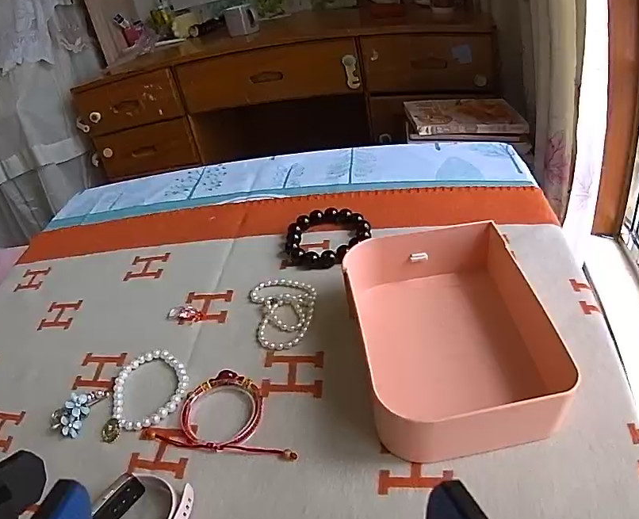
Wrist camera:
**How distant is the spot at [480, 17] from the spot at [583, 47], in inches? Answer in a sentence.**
A straight line from the spot at [583, 47] to the spot at [480, 17] would be 24.3 inches long.

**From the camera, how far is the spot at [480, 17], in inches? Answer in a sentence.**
The distance between the lens and the spot at [480, 17] is 45.1 inches.

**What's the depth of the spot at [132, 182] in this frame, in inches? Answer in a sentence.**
From the viewpoint of this photo, the spot at [132, 182] is 28.0 inches away.

